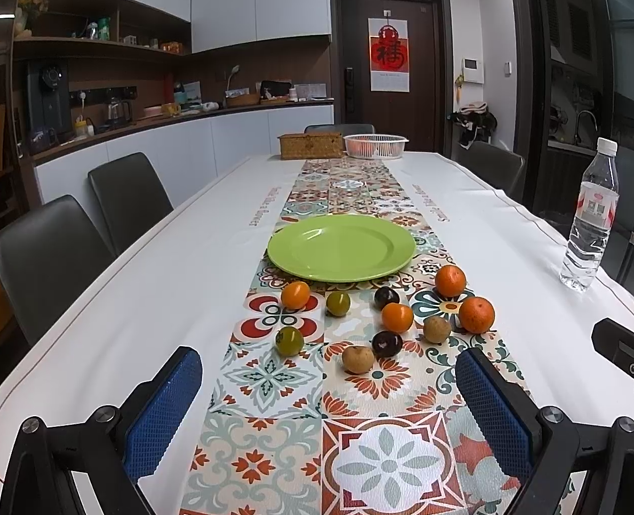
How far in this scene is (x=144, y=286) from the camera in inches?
16.28

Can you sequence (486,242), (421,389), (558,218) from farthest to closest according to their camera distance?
(558,218)
(486,242)
(421,389)

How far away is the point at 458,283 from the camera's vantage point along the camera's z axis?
1.106 feet

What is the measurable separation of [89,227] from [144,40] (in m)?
1.67

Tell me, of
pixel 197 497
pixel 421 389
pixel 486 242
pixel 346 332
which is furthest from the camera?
pixel 486 242

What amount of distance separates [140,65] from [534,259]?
7.778ft

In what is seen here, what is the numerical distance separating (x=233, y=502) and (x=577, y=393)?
31.0 cm

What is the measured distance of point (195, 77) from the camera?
206.6cm

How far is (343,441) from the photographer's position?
204 mm

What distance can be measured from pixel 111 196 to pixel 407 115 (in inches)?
89.81

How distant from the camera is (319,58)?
200.7 centimetres

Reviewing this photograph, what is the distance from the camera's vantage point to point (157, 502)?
15.0 centimetres

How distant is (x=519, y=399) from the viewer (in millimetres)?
67

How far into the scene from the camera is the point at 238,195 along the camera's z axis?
0.79 meters

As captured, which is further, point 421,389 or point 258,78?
point 258,78

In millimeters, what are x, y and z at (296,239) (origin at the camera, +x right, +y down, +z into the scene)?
(-33, -29, 492)

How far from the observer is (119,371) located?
0.27m

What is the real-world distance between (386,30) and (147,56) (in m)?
1.85

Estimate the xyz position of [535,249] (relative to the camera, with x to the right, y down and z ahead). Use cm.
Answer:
(38.7, -1.5, 45.0)

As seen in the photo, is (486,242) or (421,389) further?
(486,242)

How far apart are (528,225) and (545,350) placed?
39.3 centimetres

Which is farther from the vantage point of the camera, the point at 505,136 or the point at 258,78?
the point at 258,78

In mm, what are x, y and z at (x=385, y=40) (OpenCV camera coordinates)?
(547, -1793, 2058)
